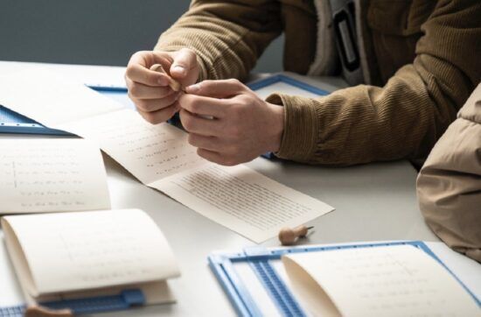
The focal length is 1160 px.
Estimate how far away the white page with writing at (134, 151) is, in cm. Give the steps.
Endpoints: (58, 127), (209, 162)
Real size: about 15.7 cm
Apparent size = sqrt((209 - 58)^2 + (162 - 127)^2) = 155 px
Depth = focal length * real size / apparent size = 1160 * 15.7 / 155 = 117.5 cm
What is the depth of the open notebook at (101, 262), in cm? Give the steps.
Endpoints: (9, 256), (175, 256)
Real size: about 12.9 cm
Apparent size = 175 - 9 = 166 px
Depth = focal length * real size / apparent size = 1160 * 12.9 / 166 = 90.1 cm
